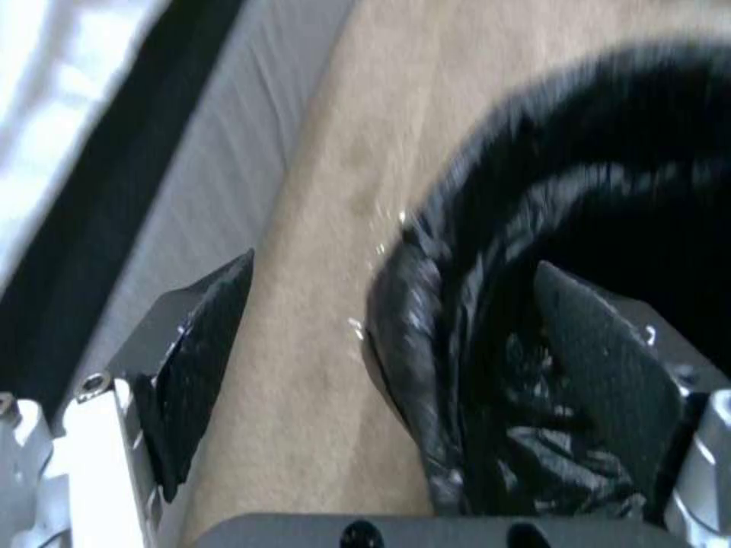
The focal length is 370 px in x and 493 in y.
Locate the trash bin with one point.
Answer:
[579, 229]

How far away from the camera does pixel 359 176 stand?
1.786 feet

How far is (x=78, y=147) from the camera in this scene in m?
0.237

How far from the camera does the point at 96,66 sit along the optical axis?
0.779ft

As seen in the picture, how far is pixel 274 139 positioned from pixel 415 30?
31.0 centimetres

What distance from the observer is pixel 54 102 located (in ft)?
0.715

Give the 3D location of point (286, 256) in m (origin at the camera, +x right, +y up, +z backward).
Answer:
(-0.109, 0.017, -0.512)

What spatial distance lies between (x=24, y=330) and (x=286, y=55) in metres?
0.384

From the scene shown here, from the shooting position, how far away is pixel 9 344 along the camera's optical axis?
22.9 centimetres

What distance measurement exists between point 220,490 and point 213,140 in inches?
11.37

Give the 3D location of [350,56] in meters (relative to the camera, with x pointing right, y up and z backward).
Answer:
(-0.027, 0.281, -0.644)

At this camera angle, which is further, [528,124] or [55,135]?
[55,135]

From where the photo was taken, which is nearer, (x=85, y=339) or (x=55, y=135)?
(x=55, y=135)

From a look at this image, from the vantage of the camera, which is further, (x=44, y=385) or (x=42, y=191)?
(x=44, y=385)

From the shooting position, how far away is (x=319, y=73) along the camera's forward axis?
60.7 cm

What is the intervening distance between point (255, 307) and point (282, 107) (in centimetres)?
20.9

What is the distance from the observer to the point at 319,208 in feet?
1.751

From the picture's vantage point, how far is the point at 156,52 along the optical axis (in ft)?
1.032
